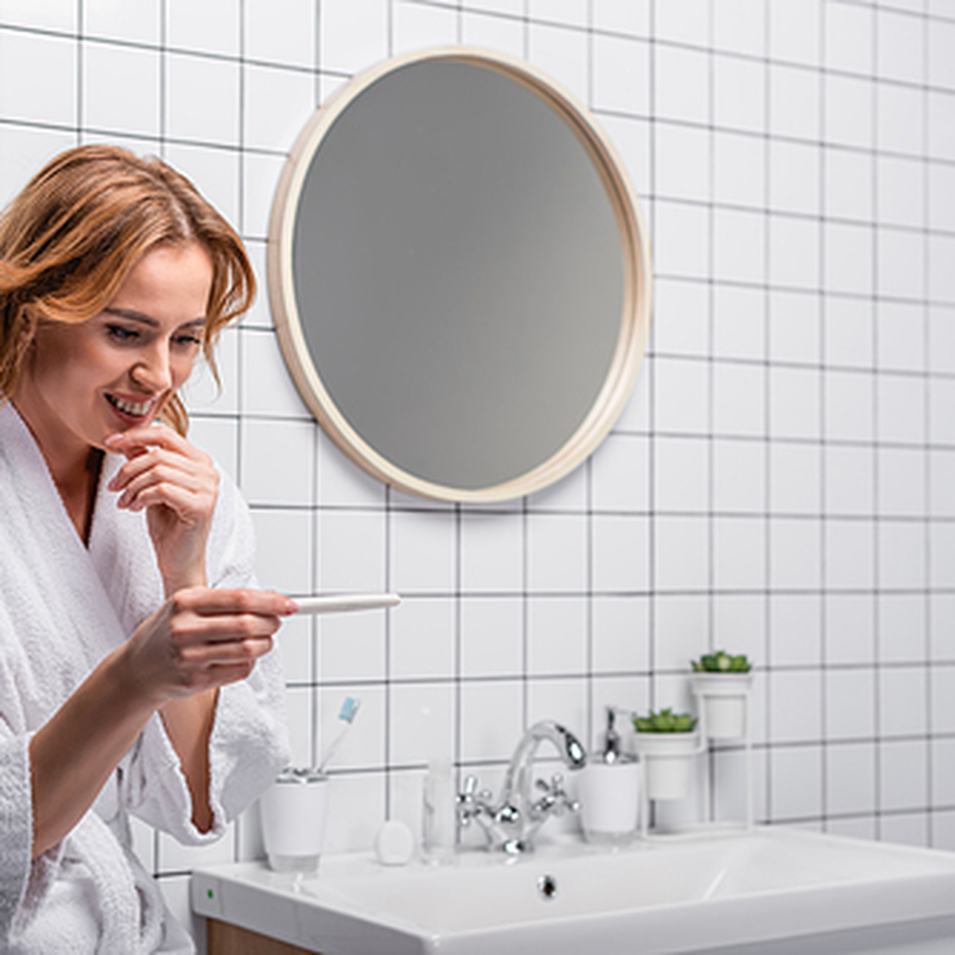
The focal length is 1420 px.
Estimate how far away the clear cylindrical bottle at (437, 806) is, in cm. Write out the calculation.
Opposite edges: (440, 760), (438, 863)
Real size across the view: about 14.0 cm
Apparent size = sqrt((440 - 438)^2 + (863 - 760)^2) = 103 px
Distance = focal length * real size / apparent size = 1420 * 14.0 / 103 = 193.0 cm
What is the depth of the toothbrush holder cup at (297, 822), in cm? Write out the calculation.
Opposite edges: (292, 770), (292, 872)
Real size across the view: about 13.0 cm
Apparent size = 872 - 770 = 102 px
Distance = focal length * real size / apparent size = 1420 * 13.0 / 102 = 181.0 cm
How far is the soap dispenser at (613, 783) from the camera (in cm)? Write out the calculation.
Opposite edges: (609, 706), (609, 843)
Real size across the view: about 19.4 cm
Apparent size = 843 - 706 = 137 px
Distance = focal length * real size / apparent size = 1420 * 19.4 / 137 = 201.1 cm
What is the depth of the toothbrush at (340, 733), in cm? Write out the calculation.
Opposite edges: (354, 697), (320, 775)
Real size across the view: about 11.2 cm
Apparent size = sqrt((354 - 320)^2 + (775 - 697)^2) = 85 px
Distance = focal length * real size / apparent size = 1420 * 11.2 / 85 = 187.1 cm
